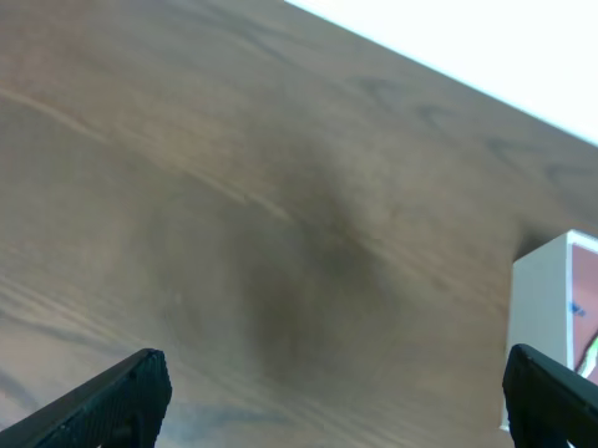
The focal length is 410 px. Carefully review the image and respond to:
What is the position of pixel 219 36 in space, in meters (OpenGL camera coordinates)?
(-0.106, 0.254, -0.554)

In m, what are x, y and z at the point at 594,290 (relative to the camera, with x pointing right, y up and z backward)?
(0.349, -0.079, -0.450)

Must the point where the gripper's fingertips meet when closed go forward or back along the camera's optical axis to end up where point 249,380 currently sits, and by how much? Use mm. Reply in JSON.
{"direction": "forward", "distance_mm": 270}

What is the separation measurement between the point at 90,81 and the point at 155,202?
0.18 metres

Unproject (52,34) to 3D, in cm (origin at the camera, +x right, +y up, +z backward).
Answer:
(-29.4, 22.8, -50.3)

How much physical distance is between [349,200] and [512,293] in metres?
0.22

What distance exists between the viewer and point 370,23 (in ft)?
1.93

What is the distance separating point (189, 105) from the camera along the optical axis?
0.49 metres

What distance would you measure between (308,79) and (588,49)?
1.208 feet

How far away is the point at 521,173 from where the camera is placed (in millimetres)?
540

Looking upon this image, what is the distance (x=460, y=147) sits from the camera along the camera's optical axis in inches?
21.30

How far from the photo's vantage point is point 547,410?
0.231ft

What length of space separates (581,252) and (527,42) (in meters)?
0.30

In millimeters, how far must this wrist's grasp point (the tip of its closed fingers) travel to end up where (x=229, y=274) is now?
319

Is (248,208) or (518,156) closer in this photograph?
(248,208)

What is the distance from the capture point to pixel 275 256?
0.42 meters

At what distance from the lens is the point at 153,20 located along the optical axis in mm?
544

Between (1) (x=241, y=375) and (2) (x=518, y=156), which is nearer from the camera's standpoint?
(1) (x=241, y=375)

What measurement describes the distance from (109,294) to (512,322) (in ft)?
1.35

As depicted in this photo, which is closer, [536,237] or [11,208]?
[11,208]

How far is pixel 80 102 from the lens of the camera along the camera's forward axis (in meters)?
0.47

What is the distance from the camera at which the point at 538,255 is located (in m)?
0.42

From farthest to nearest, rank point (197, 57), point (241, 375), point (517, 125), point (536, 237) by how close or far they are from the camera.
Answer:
1. point (517, 125)
2. point (197, 57)
3. point (536, 237)
4. point (241, 375)

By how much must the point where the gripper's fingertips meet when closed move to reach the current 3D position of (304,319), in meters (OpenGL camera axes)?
(0.000, -0.059, -0.302)

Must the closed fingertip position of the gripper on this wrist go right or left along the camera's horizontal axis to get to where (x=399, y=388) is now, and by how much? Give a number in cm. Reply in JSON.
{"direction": "right", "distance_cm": 9.1}

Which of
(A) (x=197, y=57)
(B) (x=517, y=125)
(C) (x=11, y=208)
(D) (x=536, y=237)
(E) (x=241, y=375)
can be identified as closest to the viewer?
(E) (x=241, y=375)

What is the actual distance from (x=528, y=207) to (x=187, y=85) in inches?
18.32
